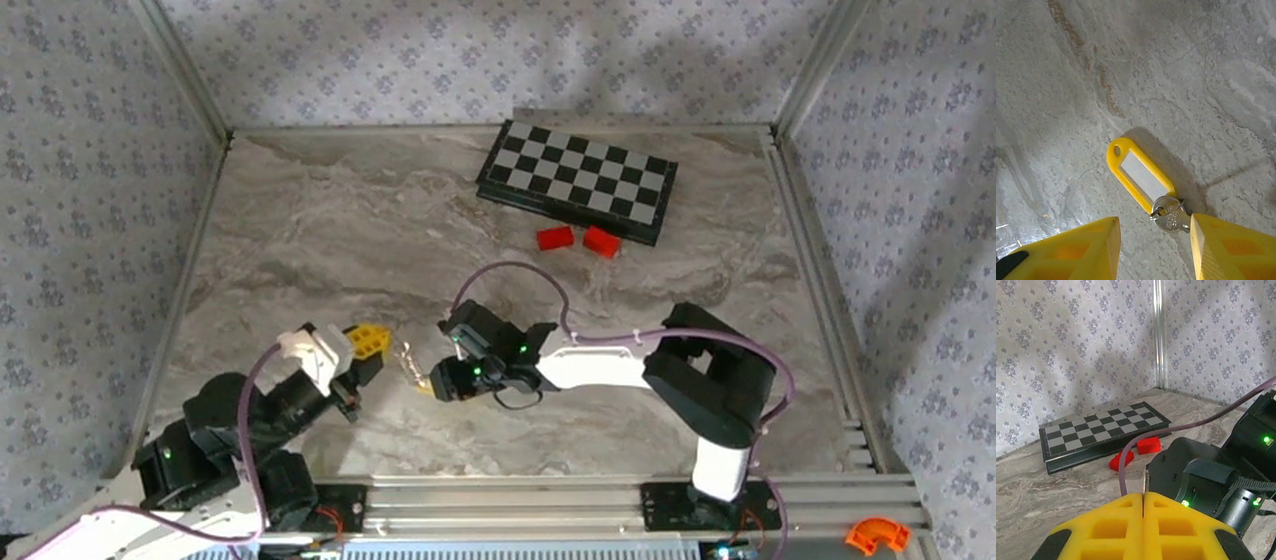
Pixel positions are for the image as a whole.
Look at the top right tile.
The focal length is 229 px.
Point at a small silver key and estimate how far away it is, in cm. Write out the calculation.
Position in the image: (1170, 215)
Endpoints: (1151, 213), (1187, 215)
Apparent span = √((1187 − 1151)² + (215 − 213)²) = 36 px
Actual span ≈ 1.8 cm
Distance from the camera = focal length × actual span / apparent span = 229 × 1.8 / 36 = 11.4 cm
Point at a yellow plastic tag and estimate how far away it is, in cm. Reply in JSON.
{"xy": [1141, 174], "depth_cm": 12.0}
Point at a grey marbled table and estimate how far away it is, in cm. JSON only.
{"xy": [1228, 88], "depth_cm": 9.8}
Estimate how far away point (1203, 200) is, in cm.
10.4
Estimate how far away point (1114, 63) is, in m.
0.127
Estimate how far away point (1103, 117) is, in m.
0.131
